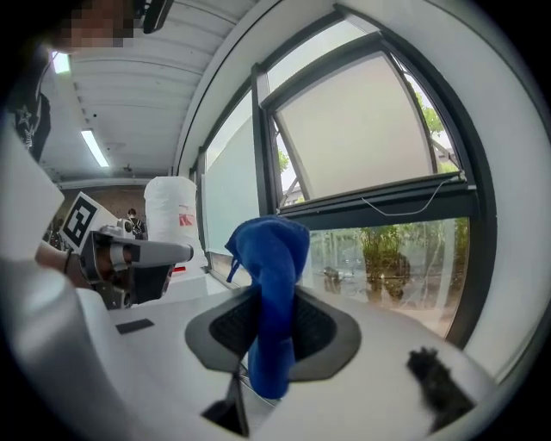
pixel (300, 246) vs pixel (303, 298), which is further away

pixel (300, 246)

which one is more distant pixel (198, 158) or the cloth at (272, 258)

pixel (198, 158)

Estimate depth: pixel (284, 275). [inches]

3.2 inches

